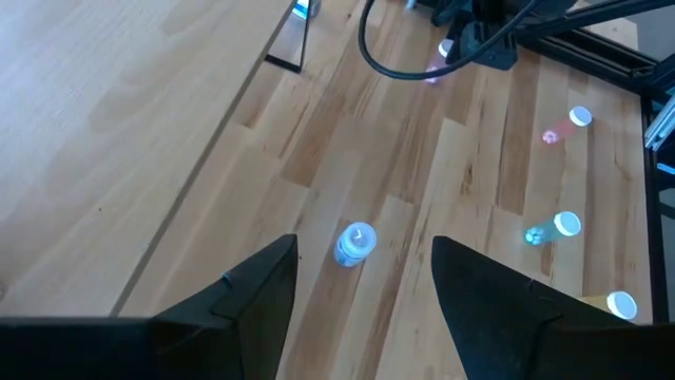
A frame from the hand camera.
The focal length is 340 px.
1. Tap the white cap at (567, 223) on its left side, camera view. Does the white cap at (567, 223) end up farther or closer, relative to the white bottle at (357, 241)?
(a) farther (b) closer
a
2. If the white bottle at (357, 241) got shoved away from the white cap at (567, 223), would it move to the right from the camera's view?
(a) no (b) yes
a
